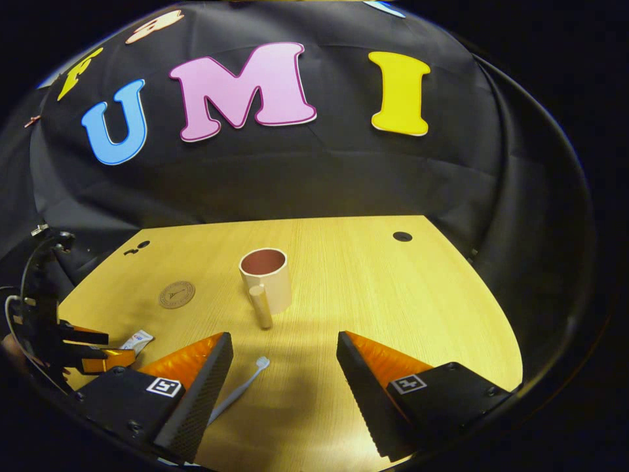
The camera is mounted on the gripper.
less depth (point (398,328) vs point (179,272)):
point (398,328)
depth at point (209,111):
400 millimeters
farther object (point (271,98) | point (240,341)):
point (271,98)
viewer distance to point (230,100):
390 millimeters
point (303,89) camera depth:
397 millimeters
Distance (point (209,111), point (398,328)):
665 millimeters
